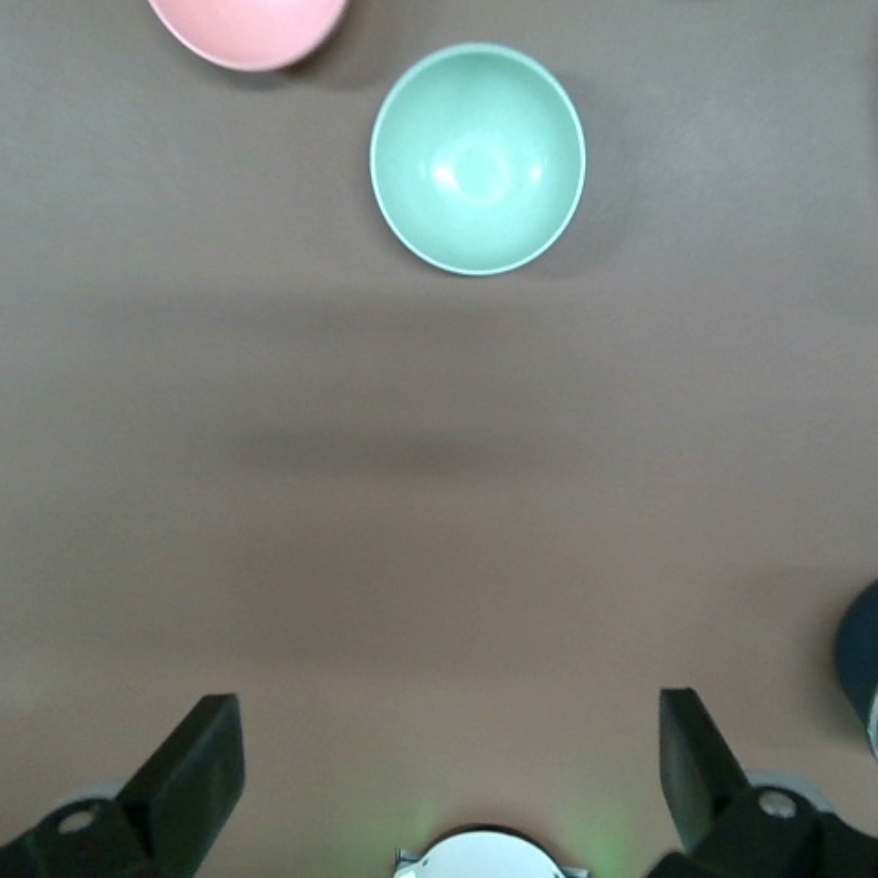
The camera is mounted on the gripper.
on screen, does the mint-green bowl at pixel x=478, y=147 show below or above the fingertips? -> Above
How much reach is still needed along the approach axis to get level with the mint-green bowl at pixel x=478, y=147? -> Around 13.7in
